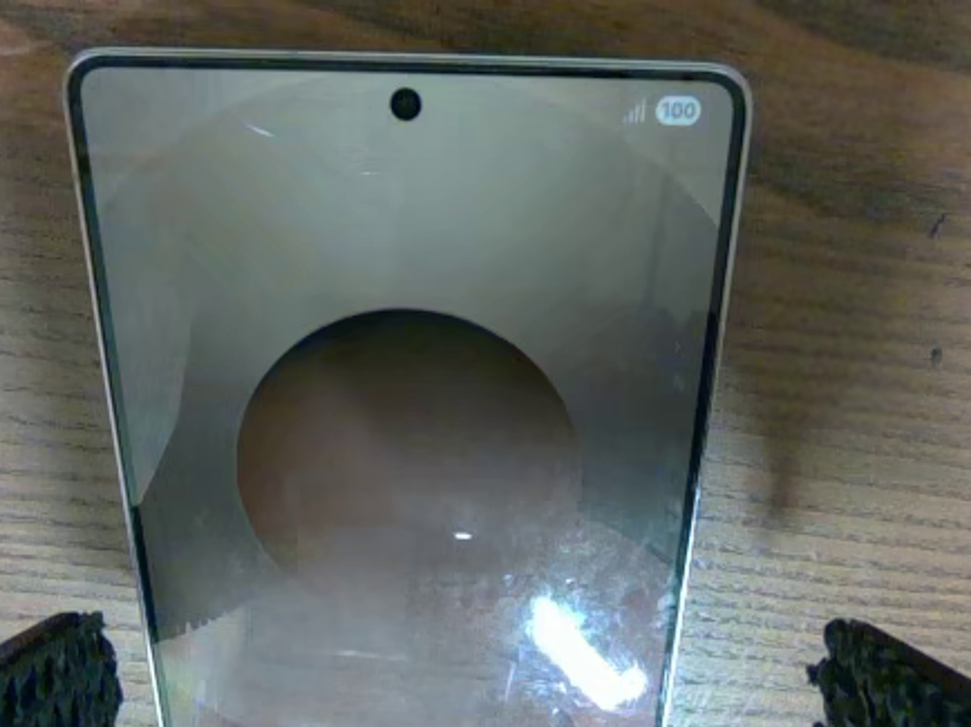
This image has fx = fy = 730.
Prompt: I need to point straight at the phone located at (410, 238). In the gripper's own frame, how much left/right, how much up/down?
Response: Left 0.8 cm and up 5.2 cm.

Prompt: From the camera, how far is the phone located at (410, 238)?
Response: 8.7 cm.

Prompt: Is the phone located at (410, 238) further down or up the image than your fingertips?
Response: Up.

